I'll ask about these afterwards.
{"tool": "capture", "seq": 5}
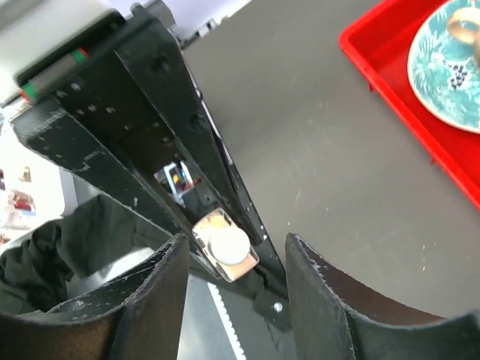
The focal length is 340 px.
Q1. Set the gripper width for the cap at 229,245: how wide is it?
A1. Looks like 2.0 cm.

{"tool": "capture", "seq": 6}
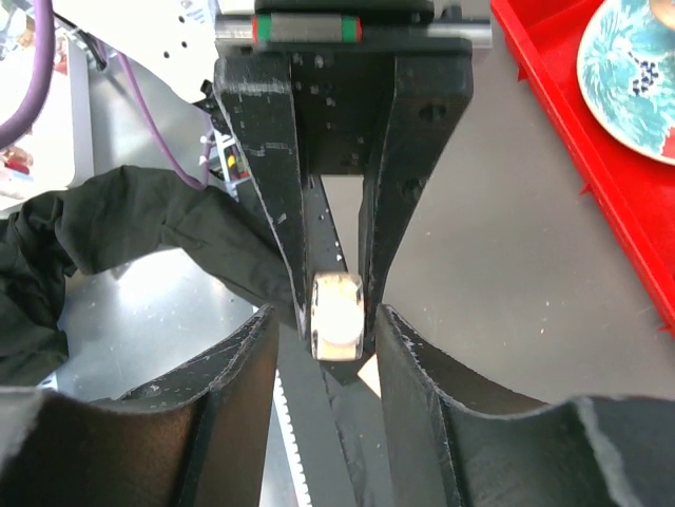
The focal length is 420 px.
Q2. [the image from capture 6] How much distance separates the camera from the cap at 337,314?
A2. It's 15.6 cm away.

